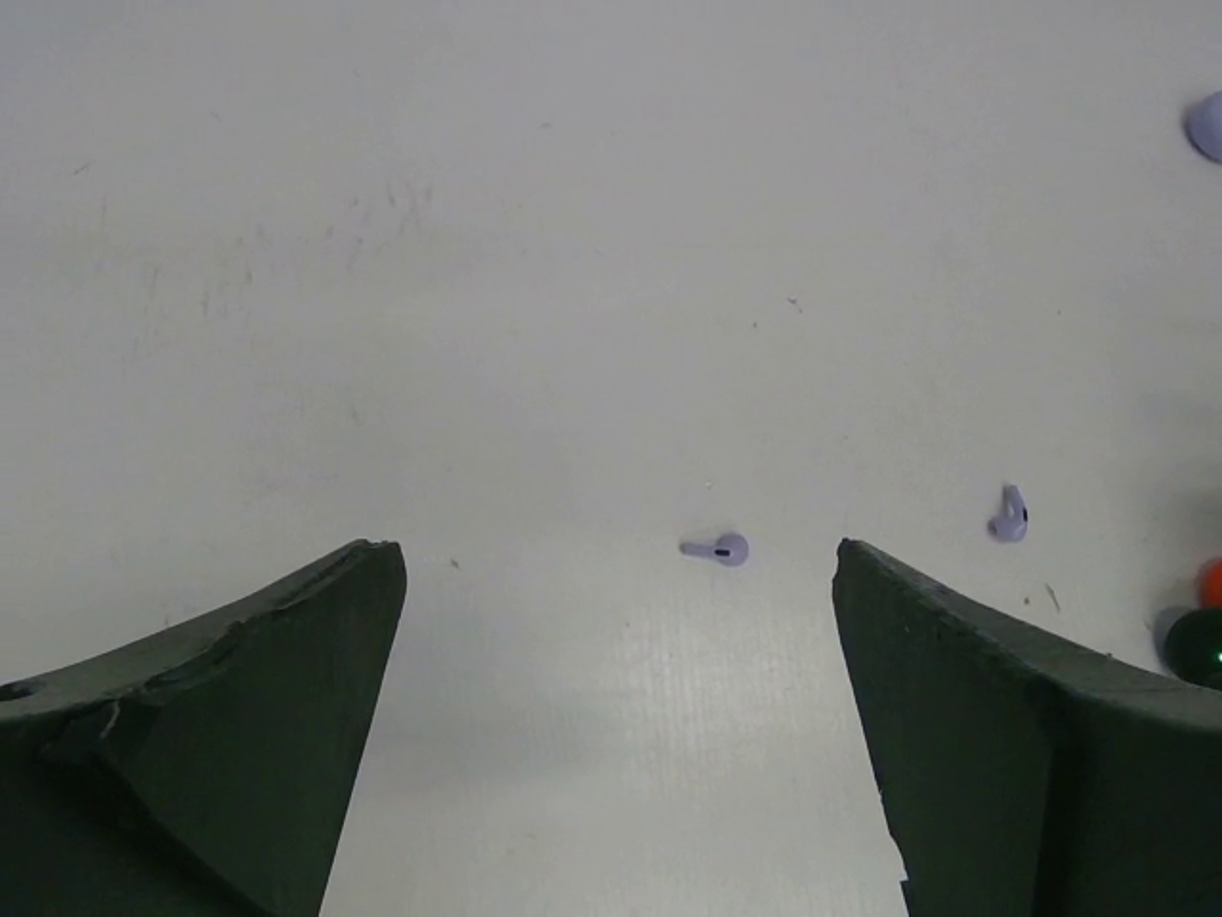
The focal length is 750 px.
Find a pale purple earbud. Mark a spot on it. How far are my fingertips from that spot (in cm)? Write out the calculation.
Where the fingertips would meet: pixel (612, 556), depth ≈ 14.9 cm
Pale purple earbud: pixel (1007, 526), depth ≈ 40.3 cm
Ahead = object depth - fingertip depth = 40.3 - 14.9 = 25.4 cm
Right of the fingertips ≈ 21.4 cm
Down from the fingertips ≈ 1.5 cm
Total distance = √(ahead² + right² + down²) = √(25.4² + 21.4² + 1.5²) = 33.2 cm
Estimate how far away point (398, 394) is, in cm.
38.1
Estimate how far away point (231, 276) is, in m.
0.383
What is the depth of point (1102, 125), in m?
0.494
